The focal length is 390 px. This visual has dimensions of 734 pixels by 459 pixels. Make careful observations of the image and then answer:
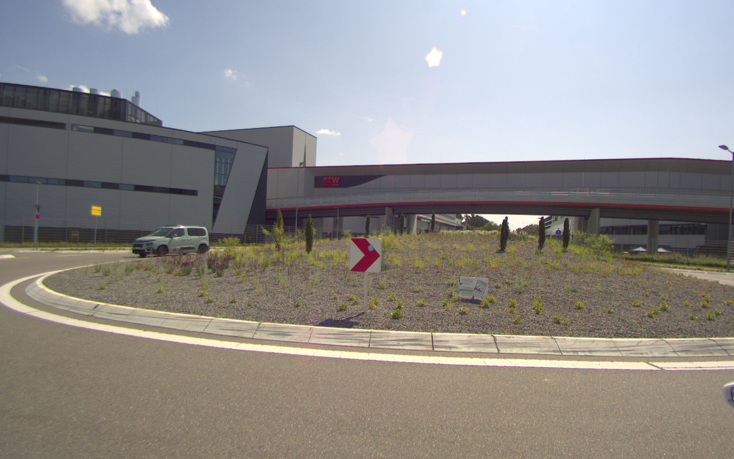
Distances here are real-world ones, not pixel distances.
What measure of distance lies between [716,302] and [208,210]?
5231 cm

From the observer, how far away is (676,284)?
9.90m

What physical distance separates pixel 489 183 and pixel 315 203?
87.0 ft

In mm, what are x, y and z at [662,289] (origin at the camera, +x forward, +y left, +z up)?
(8840, -6789, -1331)

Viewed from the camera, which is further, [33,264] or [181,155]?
[181,155]

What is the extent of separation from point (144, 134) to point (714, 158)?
7275 centimetres

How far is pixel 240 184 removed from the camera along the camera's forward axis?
54.5 meters

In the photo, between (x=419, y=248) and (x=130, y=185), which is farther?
(x=130, y=185)

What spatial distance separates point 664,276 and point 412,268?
8.07m

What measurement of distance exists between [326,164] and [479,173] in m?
25.8

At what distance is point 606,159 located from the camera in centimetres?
5266

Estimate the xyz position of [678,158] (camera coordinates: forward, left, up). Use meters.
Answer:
(50.27, -40.61, 8.92)

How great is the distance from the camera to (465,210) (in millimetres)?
54976

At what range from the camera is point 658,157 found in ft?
166

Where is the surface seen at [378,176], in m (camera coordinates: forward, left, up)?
(65.33, -1.99, 8.62)

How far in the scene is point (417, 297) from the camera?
6551mm

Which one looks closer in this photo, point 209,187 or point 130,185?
point 130,185

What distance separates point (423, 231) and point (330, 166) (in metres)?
46.4

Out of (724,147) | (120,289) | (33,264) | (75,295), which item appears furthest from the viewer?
(724,147)

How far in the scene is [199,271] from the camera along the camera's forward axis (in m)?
9.31

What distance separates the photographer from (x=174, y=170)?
49.1 metres

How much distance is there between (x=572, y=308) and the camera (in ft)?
21.2

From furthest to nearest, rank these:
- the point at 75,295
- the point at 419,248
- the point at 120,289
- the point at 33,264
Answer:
1. the point at 33,264
2. the point at 419,248
3. the point at 120,289
4. the point at 75,295
